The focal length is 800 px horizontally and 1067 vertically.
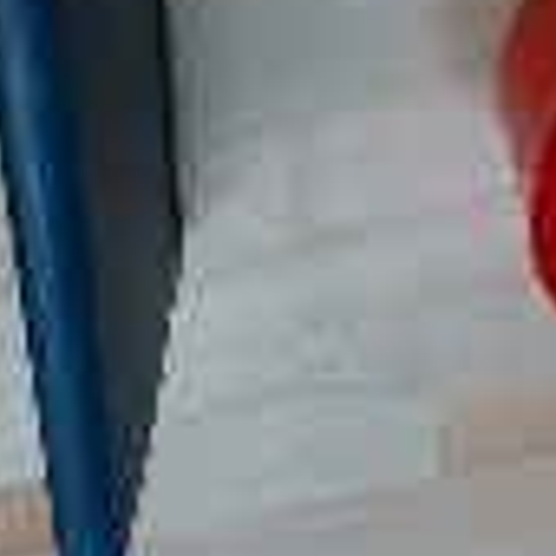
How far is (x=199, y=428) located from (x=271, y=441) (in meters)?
0.035

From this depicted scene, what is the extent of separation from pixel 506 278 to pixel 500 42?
79 mm

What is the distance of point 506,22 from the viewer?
1.053 ft

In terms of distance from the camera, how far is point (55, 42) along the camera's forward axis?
178mm

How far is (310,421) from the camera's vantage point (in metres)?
0.383

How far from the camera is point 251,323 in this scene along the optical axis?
1.195 feet

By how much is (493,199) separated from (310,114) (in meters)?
0.083

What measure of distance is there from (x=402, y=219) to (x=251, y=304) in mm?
72

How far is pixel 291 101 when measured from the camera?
33.0 cm

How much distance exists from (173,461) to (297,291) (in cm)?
9.1

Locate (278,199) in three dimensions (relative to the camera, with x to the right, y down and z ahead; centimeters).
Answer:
(0.0, -2.5, 34.4)

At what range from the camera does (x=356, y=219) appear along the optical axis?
34.8cm

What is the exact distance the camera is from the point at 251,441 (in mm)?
386

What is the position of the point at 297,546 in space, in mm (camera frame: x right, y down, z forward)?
(10, 103, 409)

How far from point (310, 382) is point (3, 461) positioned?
0.151 meters

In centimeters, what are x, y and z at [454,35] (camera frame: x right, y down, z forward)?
(6.9, -7.1, 32.3)

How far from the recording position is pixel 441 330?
1.208 feet

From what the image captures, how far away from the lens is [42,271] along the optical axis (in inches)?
7.58
